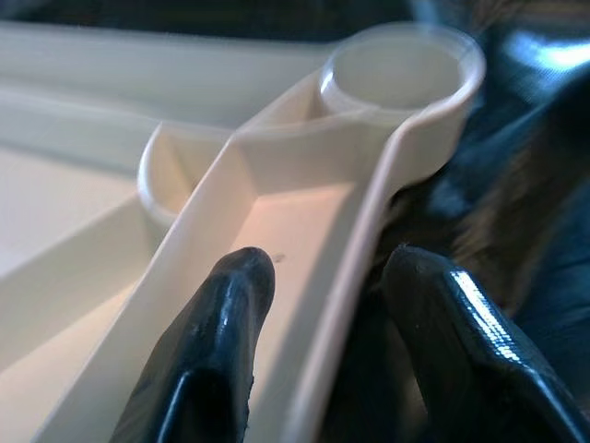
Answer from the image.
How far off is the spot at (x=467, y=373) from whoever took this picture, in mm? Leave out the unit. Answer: 62
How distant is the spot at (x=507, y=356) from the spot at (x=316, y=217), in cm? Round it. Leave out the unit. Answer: 10
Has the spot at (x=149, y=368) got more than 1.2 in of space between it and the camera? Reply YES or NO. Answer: YES.
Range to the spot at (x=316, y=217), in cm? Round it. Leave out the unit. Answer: 15
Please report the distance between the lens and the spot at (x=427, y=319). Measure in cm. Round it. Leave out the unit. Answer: 8
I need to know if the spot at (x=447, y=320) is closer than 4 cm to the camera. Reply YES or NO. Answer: NO.
